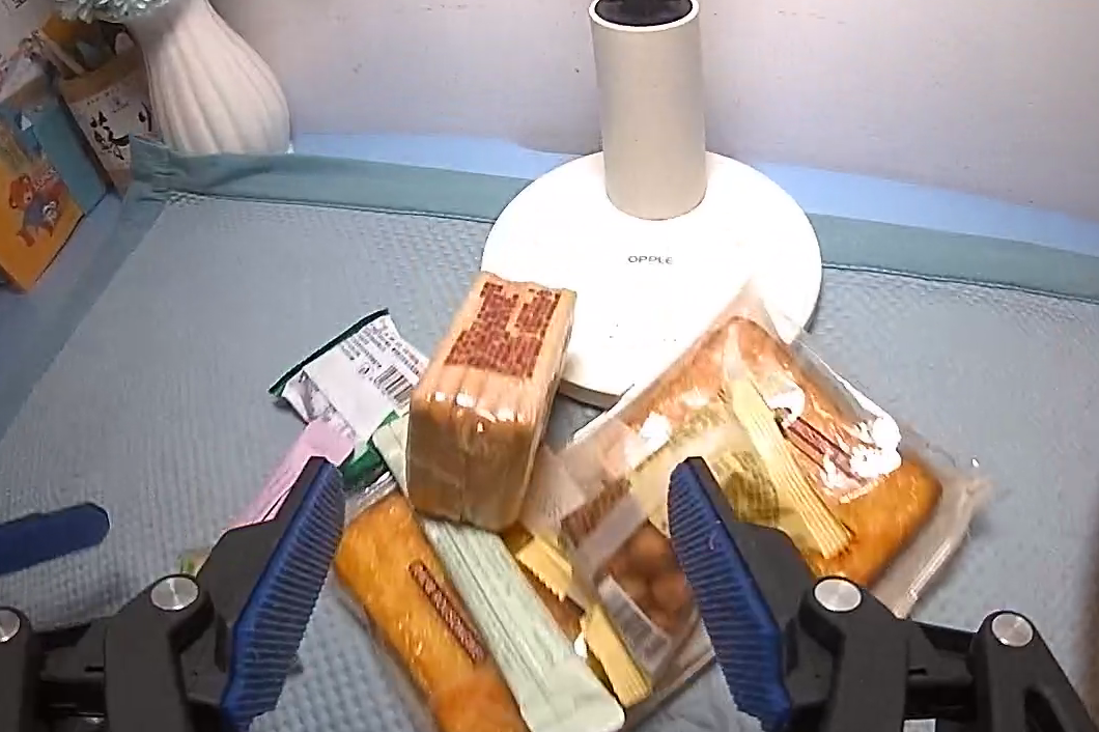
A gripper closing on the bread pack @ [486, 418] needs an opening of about 0.037 meters.
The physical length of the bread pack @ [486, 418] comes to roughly 0.081 meters.
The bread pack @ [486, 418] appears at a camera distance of 0.170 meters.
